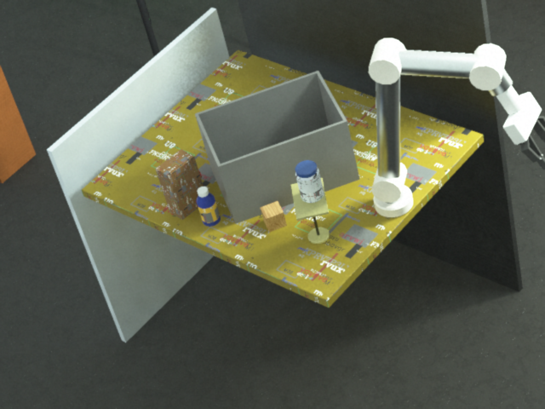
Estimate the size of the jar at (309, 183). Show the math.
Real size ~ 11.5 cm
Edges: (304, 161), (314, 202)
Size in the image = sqrt((314 - 304)**2 + (202 - 161)**2) = 42 px
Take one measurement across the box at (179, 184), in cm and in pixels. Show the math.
Real size ~ 11.5 cm
Edges: (162, 190), (200, 178)
Size in the image = sqrt((200 - 162)**2 + (190 - 178)**2) = 40 px
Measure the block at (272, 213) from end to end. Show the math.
Real size ~ 7.2 cm
Edges: (269, 205), (278, 229)
Size in the image = sqrt((278 - 269)**2 + (229 - 205)**2) = 26 px
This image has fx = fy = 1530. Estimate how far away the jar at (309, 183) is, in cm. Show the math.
Distance from the camera = focal length * real size / size in the image = 1530 * 11.5 / 42 = 418.9 cm
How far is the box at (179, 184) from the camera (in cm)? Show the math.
Distance from the camera = focal length * real size / size in the image = 1530 * 11.5 / 40 = 439.9 cm
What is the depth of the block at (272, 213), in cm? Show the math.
Distance from the camera = focal length * real size / size in the image = 1530 * 7.2 / 26 = 423.7 cm
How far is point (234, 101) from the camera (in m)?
4.408
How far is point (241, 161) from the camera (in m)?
4.222
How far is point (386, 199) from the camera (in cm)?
421.3
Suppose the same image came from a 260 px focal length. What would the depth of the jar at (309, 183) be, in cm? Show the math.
Distance from the camera = focal length * real size / size in the image = 260 * 11.5 / 42 = 71.2 cm
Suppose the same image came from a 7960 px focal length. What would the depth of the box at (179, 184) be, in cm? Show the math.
Distance from the camera = focal length * real size / size in the image = 7960 * 11.5 / 40 = 2288.5 cm
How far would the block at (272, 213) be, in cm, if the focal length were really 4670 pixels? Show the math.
Distance from the camera = focal length * real size / size in the image = 4670 * 7.2 / 26 = 1293.2 cm
